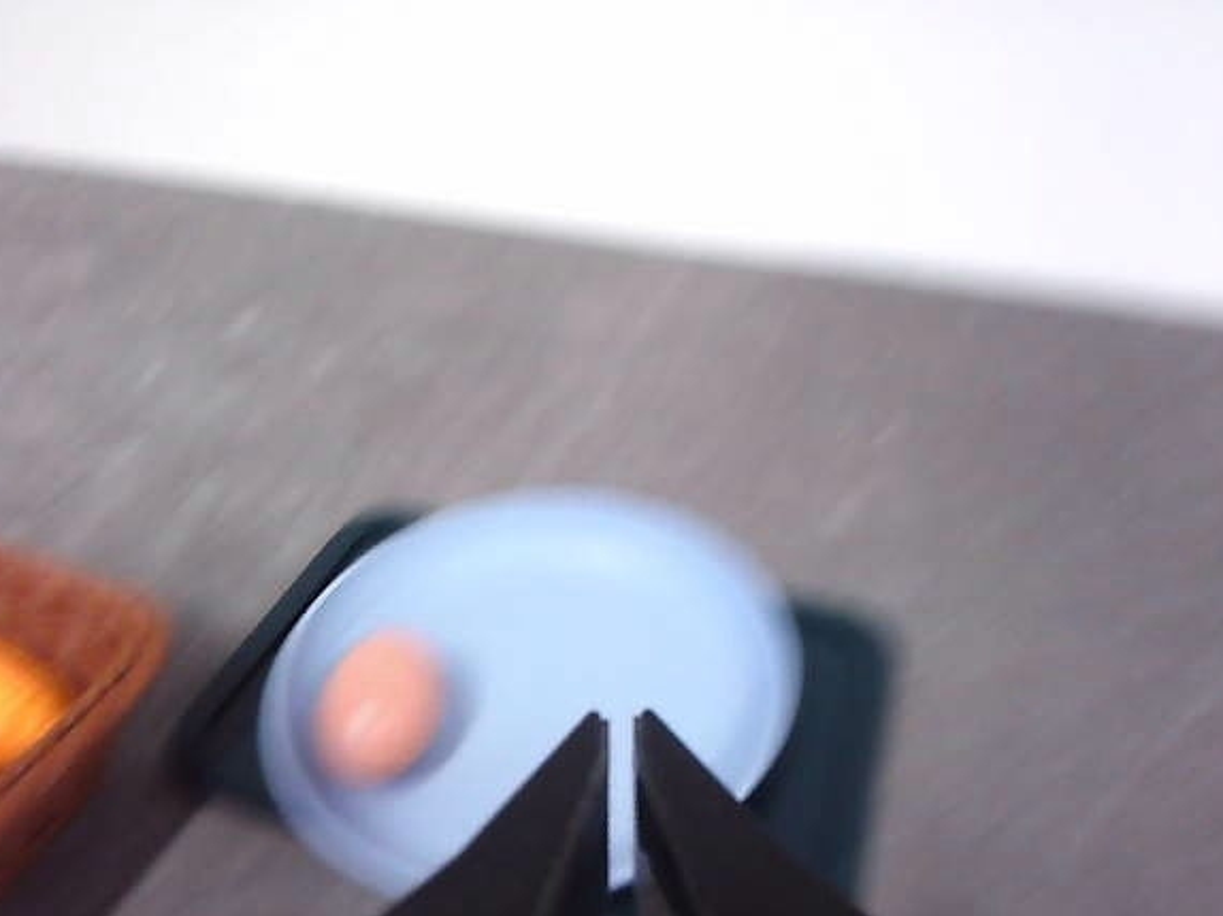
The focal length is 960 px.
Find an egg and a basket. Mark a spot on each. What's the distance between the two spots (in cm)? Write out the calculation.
Egg: at (378, 708), depth ≈ 34.0 cm
Basket: at (84, 627), depth ≈ 36.1 cm
Difference across the image ≈ 11.7 cm
Depth difference = 36.1 − 34.0 = 2.1 cm
Total distance = √(difference across the image² + depth difference²) = √(11.7² + 2.1²) = 11.9 cm
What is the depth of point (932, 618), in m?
0.43
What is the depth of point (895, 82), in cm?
61.7
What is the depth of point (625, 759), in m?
0.11
